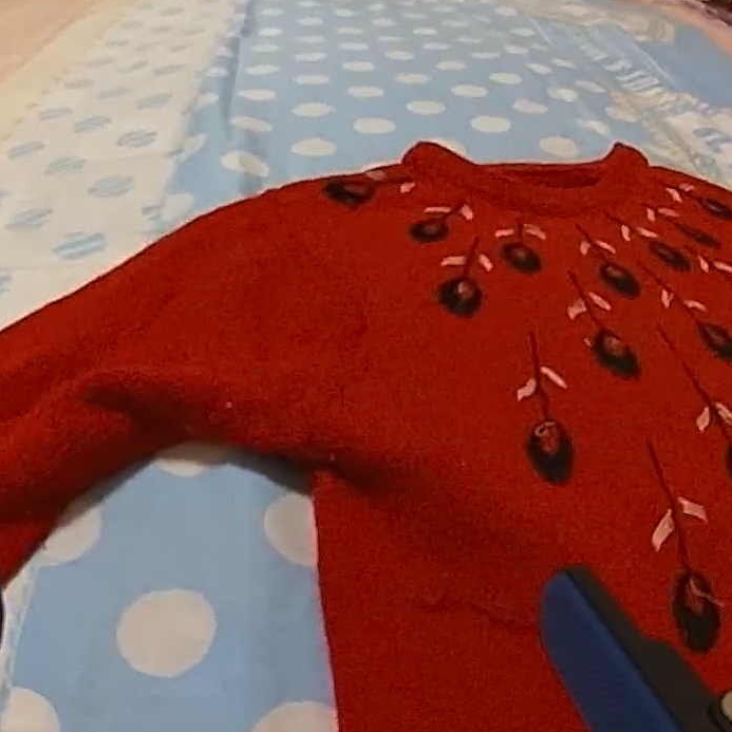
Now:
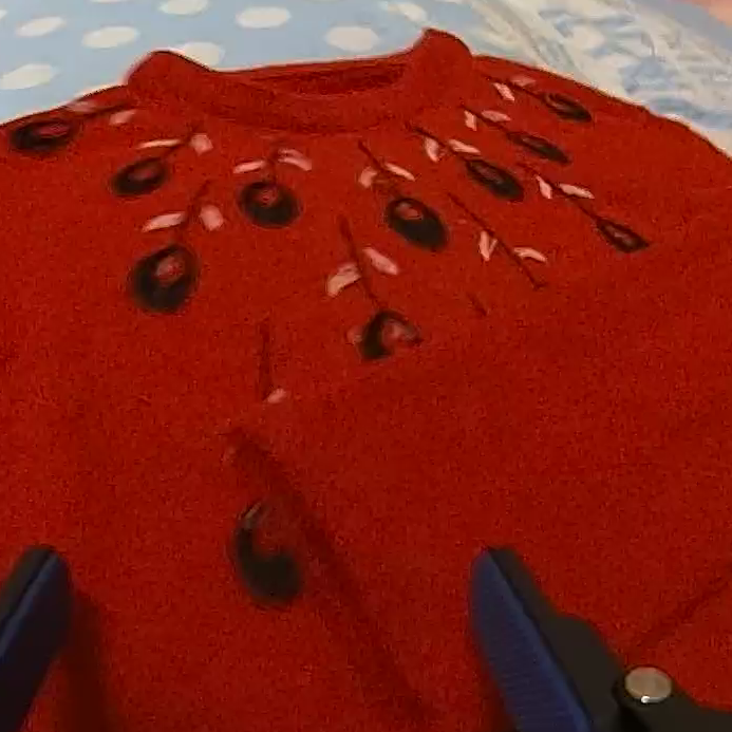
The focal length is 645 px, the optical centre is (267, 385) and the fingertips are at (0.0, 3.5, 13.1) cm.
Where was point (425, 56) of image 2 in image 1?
[616, 164]
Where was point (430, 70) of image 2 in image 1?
[620, 175]
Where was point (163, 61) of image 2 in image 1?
[430, 151]
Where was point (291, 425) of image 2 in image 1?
[554, 387]
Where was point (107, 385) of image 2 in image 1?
[431, 352]
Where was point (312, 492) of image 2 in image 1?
[570, 427]
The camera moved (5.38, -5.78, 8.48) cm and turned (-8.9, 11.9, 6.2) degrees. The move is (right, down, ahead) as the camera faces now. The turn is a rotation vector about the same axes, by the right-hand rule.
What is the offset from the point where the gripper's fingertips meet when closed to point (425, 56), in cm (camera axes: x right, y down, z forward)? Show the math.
In image 1: (616, 164)
Lens distortion: too large to triangulate
Depth by eye ≈ 28.8 cm
Right of the camera ≈ 7.9 cm
Down from the camera ≈ -16.6 cm
From the fingertips = (right, down, depth) - fingertips = (7.9, -16.6, 28.8) - (0.0, 3.5, 13.1) = (7.9, -20.1, 15.7) cm
If I closed now, would that point be between the fingertips? no
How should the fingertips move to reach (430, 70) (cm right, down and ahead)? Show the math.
In image 1: (620, 175)
Lens distortion: too large to triangulate
Depth by eye ≈ 28.4 cm
Right of the camera ≈ 8.0 cm
Down from the camera ≈ -15.6 cm
From the fingertips = (right, down, depth) - fingertips = (8.0, -15.6, 28.4) - (0.0, 3.5, 13.1) = (8.0, -19.1, 15.3) cm
If I closed now, would that point be between the fingertips? no
